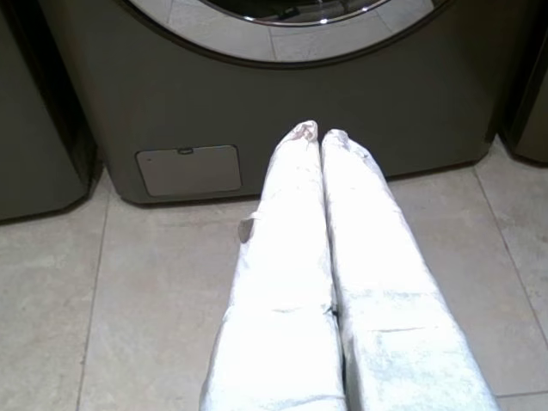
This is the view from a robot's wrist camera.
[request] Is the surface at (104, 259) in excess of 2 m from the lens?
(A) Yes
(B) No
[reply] B
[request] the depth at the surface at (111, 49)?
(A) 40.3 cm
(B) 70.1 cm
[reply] B
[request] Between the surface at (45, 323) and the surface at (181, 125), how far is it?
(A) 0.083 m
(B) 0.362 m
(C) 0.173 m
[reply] B
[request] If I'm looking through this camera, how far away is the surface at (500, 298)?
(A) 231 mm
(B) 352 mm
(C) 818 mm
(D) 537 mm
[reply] C
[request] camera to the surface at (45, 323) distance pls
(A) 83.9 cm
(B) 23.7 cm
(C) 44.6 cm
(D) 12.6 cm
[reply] A
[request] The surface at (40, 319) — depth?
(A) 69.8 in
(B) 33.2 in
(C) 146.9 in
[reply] B
